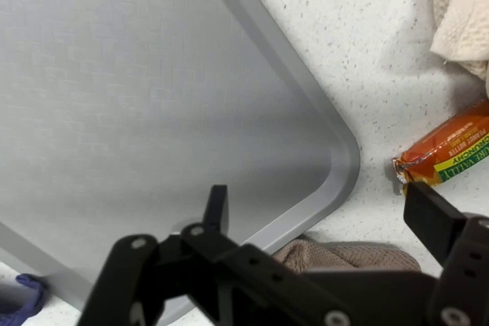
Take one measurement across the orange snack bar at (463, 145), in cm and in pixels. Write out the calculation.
Actual size ≈ 4.5 cm
Edge pixels: (449, 118), (474, 164)
Apparent size = √((474 - 449)² + (164 - 118)²) = 52 px
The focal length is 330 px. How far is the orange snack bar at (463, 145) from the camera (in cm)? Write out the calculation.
Distance = focal length · actual size / apparent size = 330 · 4.5 / 52 = 28.6 cm
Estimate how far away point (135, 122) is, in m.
0.267
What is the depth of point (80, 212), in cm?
29.5
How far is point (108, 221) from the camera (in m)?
0.301
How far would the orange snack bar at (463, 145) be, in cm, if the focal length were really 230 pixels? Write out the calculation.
Distance = focal length · actual size / apparent size = 230 · 4.5 / 52 = 19.9 cm
